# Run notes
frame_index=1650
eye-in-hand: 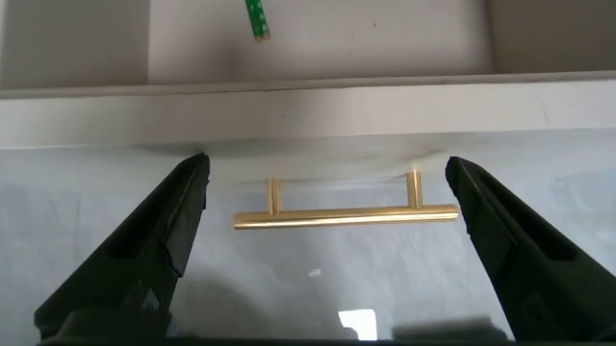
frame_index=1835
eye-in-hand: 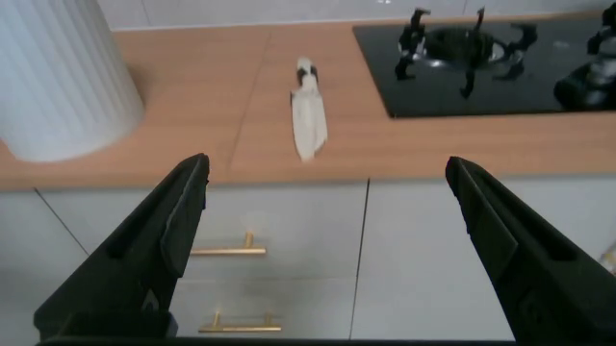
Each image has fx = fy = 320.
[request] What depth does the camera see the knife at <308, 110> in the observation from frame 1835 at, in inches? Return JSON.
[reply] {"value_in": 15.8}
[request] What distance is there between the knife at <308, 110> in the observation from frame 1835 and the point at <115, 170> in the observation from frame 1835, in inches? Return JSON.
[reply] {"value_in": 9.1}
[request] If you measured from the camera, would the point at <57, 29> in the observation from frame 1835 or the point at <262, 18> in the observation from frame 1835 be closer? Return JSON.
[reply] {"value": "point at <57, 29> in the observation from frame 1835"}
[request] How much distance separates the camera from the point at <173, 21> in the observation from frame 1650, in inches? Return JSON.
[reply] {"value_in": 10.8}
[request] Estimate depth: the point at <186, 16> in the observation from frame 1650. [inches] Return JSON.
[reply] {"value_in": 10.7}
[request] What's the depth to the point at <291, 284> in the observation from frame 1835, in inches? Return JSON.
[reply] {"value_in": 20.2}
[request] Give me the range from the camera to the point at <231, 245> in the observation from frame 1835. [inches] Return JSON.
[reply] {"value_in": 17.0}
